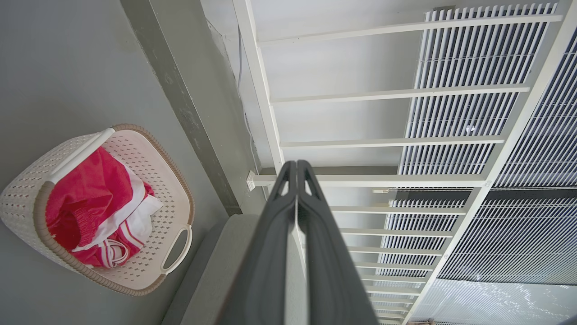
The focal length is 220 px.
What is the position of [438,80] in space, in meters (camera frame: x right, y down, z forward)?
(0.493, -0.247, 0.713)

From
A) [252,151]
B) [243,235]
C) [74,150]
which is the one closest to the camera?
[74,150]

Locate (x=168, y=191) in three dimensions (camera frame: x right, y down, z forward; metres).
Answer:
(-0.280, 0.085, 0.509)

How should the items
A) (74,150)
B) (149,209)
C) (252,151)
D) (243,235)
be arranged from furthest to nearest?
1. (252,151)
2. (243,235)
3. (149,209)
4. (74,150)

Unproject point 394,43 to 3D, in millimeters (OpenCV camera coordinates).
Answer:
(383, -405, 789)

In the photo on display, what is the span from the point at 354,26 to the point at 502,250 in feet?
4.756

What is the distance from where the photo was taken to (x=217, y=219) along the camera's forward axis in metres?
0.876

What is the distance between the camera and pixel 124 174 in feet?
1.364

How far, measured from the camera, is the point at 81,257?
372 millimetres

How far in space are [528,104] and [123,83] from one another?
1.110 m

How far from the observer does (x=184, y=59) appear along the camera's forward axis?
1.979ft

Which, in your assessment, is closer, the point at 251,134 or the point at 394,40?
the point at 394,40

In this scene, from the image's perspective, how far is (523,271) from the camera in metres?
1.267

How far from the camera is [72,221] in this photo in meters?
0.342

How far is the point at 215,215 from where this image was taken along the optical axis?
87.0 cm

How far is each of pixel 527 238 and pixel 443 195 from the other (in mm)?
609

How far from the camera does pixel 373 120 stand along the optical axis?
99.7cm

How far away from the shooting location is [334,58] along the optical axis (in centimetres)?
86.4

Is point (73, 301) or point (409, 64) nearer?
point (73, 301)

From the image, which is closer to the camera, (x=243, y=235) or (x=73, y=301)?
(x=73, y=301)

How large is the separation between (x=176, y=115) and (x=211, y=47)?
270 millimetres

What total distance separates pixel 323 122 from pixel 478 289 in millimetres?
1576

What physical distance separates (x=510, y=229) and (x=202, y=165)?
151.4 centimetres
